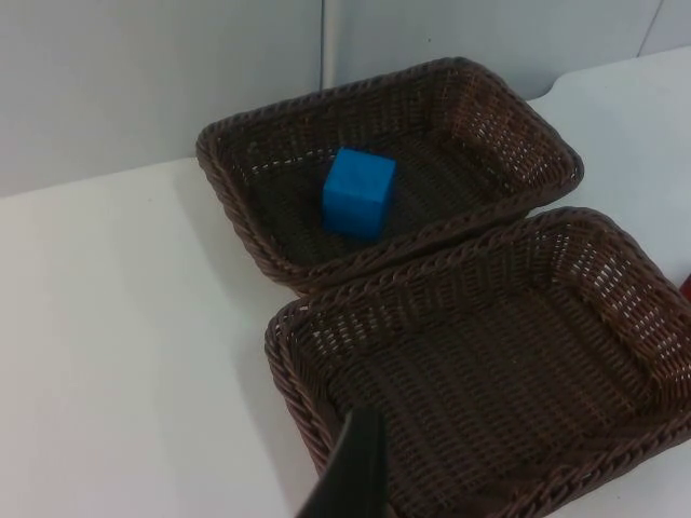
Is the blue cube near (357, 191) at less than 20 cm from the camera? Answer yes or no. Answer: No.
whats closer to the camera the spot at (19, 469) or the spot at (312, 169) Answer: spot at (19, 469)
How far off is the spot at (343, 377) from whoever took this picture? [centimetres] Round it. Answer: 49
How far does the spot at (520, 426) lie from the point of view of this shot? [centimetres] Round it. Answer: 47
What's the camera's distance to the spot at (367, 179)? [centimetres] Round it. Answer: 53
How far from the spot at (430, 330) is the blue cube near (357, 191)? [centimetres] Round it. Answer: 12
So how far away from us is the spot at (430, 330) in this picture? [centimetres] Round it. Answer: 52
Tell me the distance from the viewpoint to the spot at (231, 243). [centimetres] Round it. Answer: 58
